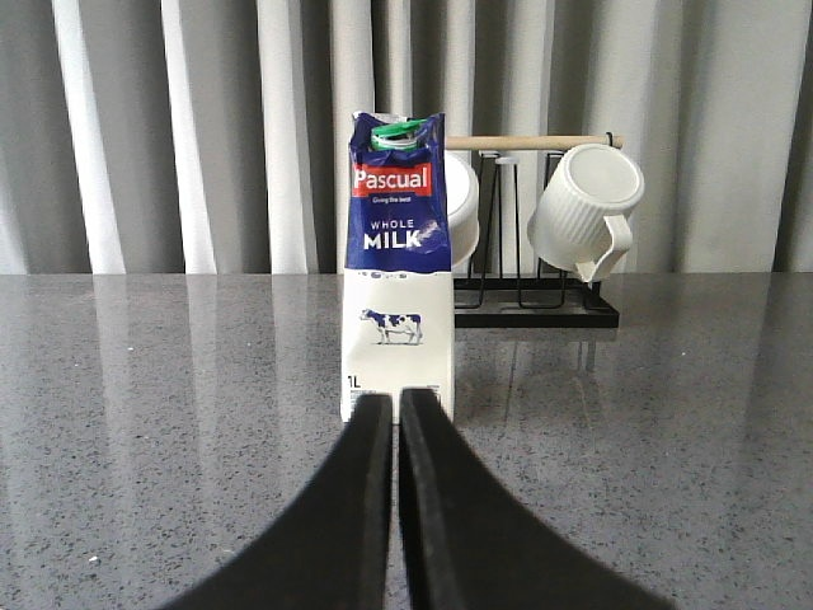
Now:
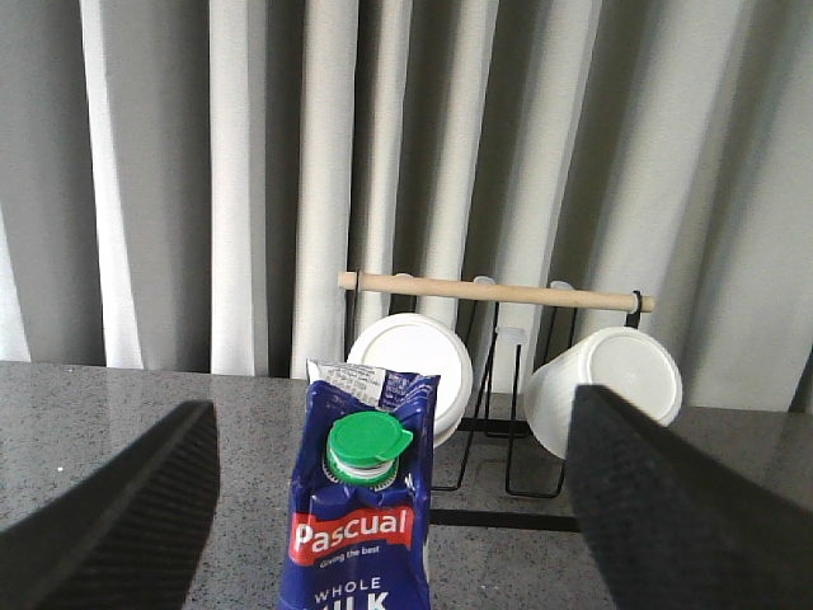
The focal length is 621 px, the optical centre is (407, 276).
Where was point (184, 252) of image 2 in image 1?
[244, 171]
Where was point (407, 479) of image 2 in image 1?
[425, 145]
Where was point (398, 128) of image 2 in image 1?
[408, 41]
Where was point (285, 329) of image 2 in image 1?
[329, 233]
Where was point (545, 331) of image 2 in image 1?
hidden
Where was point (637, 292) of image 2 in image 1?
[609, 134]
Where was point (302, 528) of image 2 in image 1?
[359, 172]
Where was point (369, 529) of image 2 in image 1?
[402, 183]
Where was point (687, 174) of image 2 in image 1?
[649, 58]
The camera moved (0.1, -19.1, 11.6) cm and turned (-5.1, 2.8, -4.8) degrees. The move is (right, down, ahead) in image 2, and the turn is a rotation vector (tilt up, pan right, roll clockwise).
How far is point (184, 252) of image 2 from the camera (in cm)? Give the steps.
Match in image 1: (244, 171)
Lens distortion: small
Corrected for the turn = (244, 171) rotated by (5.1, -2.8, 4.8) degrees = (220, 96)
Disparity in y = 96 - 252 = -156 px
Pixels from centre = 96 - 276 = -180 px
Depth = (focal length * move down - pixels from centre * move ahead) / disparity = (621 * (-19.1) - (-180) * 11.6) / (-156) = (-11861.1 - (-2088)) / (-156) = -9773.1 / (-156) = 62.6 cm
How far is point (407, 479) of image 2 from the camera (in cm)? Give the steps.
Match in image 1: (425, 145)
Lens distortion: small
Corrected for the turn = (425, 145) rotated by (5.1, -2.8, 4.8) degrees = (408, 87)
Disparity in y = 87 - 479 = -392 px
Pixels from centre = 87 - 276 = -189 px
Depth = (focal length * move down - pixels from centre * move ahead) / disparity = (621 * (-19.1) - (-189) * 11.6) / (-392) = (-11861.1 - (-2192.4)) / (-392) = -9668.7 / (-392) = 24.7 cm
